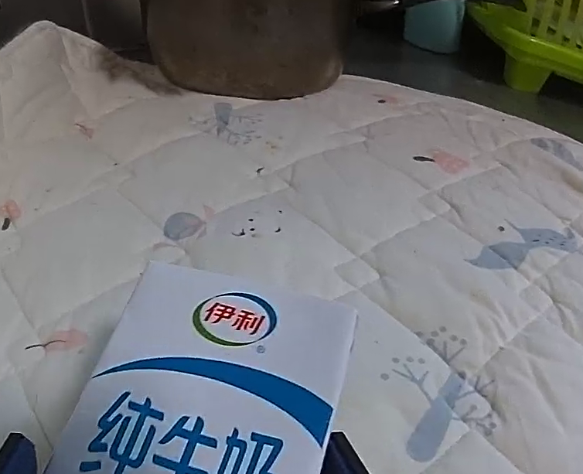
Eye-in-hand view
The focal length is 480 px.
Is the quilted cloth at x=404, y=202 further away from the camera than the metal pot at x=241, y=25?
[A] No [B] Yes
[A] No
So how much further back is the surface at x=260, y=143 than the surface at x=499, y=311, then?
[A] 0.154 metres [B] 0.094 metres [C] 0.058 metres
[B] 0.094 metres
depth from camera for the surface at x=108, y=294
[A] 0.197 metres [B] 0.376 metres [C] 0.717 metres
[A] 0.197 metres
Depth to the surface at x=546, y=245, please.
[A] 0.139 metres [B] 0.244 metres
[B] 0.244 metres
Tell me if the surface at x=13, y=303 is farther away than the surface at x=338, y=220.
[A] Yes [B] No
[B] No
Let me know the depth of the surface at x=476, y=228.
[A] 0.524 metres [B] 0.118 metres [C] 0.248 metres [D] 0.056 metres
[C] 0.248 metres
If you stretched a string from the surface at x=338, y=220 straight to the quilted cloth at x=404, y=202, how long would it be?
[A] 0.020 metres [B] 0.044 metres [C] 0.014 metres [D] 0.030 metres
[B] 0.044 metres
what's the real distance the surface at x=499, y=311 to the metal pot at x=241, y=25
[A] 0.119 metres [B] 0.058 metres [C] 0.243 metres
[C] 0.243 metres
